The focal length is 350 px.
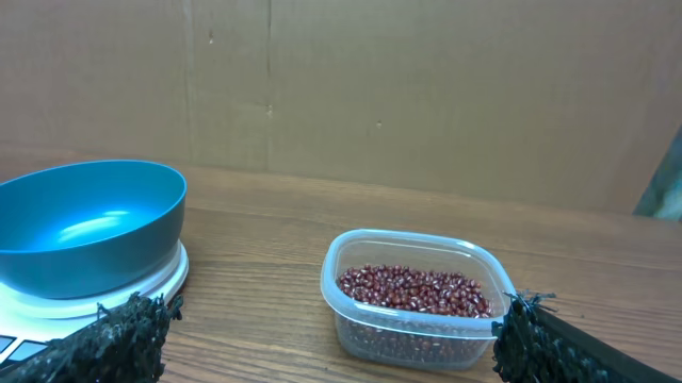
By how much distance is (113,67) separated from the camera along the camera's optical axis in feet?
1.976

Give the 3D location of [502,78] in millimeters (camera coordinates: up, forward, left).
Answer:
(174, 535, -256)

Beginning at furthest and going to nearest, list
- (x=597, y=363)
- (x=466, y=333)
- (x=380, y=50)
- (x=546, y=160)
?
(x=546, y=160) → (x=380, y=50) → (x=466, y=333) → (x=597, y=363)

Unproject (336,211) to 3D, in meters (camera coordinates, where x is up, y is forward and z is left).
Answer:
(-0.033, 0.532, 0.003)

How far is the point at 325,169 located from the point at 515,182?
33.5cm

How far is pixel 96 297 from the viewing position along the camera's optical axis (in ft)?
0.926

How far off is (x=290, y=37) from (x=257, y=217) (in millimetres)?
290

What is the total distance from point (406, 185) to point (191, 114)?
410 mm

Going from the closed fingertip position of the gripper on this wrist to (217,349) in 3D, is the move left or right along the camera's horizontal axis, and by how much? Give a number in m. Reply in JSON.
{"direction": "left", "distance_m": 0.103}

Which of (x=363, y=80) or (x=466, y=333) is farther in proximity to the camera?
(x=363, y=80)

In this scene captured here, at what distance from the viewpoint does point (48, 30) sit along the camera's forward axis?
58.7 cm

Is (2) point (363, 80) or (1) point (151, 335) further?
(2) point (363, 80)

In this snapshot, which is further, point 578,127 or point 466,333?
point 578,127

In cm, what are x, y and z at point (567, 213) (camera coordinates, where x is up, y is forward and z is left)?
(-4.0, 58.4, -39.1)

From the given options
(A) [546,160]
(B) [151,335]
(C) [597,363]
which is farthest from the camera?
(A) [546,160]

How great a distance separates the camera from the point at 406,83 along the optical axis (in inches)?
21.88

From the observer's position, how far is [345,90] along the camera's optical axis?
0.573 metres

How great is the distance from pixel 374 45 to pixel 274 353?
454 millimetres

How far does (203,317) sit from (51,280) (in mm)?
123

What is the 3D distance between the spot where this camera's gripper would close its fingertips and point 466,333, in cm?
18.8

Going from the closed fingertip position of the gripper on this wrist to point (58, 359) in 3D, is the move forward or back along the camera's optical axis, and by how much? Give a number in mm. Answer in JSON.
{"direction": "back", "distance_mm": 35}

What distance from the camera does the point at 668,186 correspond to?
1.870 feet

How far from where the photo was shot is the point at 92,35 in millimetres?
583

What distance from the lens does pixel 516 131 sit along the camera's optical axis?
565mm

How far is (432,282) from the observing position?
1.067 ft

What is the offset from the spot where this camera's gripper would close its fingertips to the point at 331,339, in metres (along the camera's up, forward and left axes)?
(-0.102, 0.219, 0.005)

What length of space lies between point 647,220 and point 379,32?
1.807 ft
